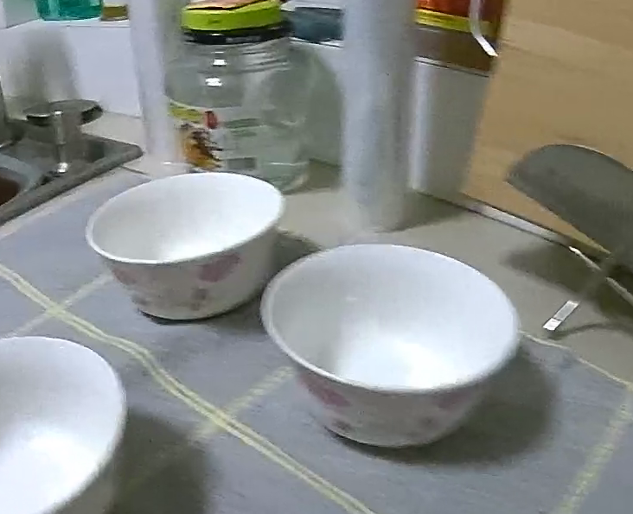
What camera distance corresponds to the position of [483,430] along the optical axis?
28.7 cm

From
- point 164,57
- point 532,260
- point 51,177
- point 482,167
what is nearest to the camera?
point 482,167

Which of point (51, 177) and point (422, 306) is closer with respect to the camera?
point (422, 306)

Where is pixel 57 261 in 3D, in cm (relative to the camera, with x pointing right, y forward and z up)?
(-17.5, 41.5, 0.2)

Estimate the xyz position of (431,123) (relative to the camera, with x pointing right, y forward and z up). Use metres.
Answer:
(0.086, 0.472, 0.102)

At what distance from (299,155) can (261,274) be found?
0.17 m

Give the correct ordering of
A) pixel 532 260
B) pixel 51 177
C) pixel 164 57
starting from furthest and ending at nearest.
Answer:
pixel 51 177, pixel 164 57, pixel 532 260

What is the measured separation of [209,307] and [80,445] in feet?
0.35

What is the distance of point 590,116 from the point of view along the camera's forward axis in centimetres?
32.6

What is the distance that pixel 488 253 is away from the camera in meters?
0.43

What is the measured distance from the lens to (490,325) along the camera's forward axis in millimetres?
285

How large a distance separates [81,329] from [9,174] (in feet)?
1.02

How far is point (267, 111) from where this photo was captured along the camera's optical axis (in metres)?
0.45

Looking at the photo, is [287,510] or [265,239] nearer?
[287,510]

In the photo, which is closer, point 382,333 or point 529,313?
point 382,333

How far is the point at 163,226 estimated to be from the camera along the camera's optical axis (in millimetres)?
394

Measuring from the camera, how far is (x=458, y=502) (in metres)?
0.25

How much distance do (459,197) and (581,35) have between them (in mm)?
185

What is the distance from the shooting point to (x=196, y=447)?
276 millimetres

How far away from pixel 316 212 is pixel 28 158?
0.33m

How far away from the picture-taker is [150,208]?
39.0 cm

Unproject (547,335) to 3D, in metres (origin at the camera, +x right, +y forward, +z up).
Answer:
(0.134, 0.354, -0.040)

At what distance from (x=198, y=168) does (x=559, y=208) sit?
27.0 cm
